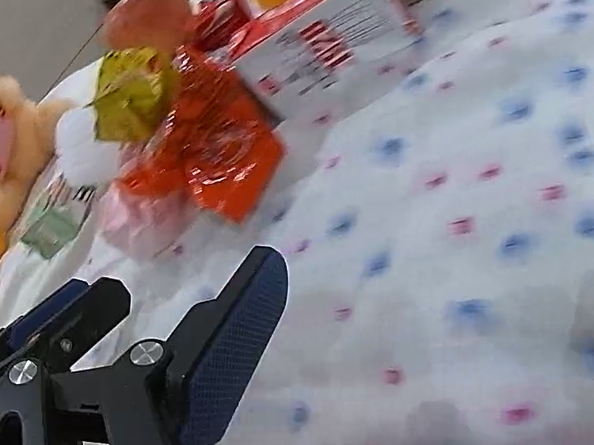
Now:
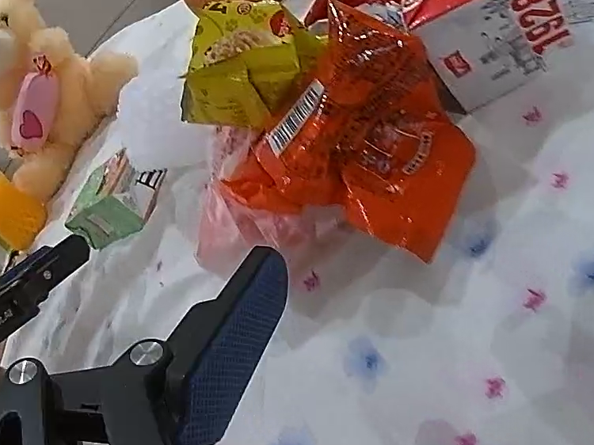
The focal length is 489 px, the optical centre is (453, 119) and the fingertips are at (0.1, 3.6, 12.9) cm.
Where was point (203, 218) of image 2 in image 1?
[105, 209]
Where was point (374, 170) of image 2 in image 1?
[209, 163]
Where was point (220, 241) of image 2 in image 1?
[114, 223]
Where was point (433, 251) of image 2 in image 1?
[249, 219]
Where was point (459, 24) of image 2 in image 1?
[264, 55]
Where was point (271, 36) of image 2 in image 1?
[146, 74]
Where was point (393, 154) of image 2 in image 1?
[224, 151]
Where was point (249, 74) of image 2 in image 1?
[129, 101]
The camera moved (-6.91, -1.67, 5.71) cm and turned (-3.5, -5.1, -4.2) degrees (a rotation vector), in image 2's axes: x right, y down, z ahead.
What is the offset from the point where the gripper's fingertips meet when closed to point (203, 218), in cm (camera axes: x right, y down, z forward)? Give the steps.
Match in image 1: (105, 209)
Lens distortion: too large to triangulate
Depth by eye ≈ 16.2 cm
Right of the camera ≈ -9.3 cm
Down from the camera ≈ 3.6 cm
From the fingertips = (right, down, depth) − fingertips = (-9.3, 3.6, 16.2) − (0.1, 3.6, 12.9) = (-9.4, 0.0, 3.3) cm
Between the fingers? no
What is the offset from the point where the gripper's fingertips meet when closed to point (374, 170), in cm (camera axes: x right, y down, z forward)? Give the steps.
Match in image 1: (209, 163)
Lens distortion: too large to triangulate
Depth by eye ≈ 15.5 cm
Right of the camera = (x − centre x) × depth ÷ focal length = (374 − 453) × 15.5 ÷ 489 = -2.5 cm
Down from the camera = (y − centre y) × depth ÷ focal length = (170 − 119) × 15.5 ÷ 489 = 1.6 cm
From the fingertips = (right, down, depth) − fingertips = (-2.5, 1.6, 15.5) − (0.1, 3.6, 12.9) = (-2.6, -2.0, 2.6) cm
Between the fingers? no
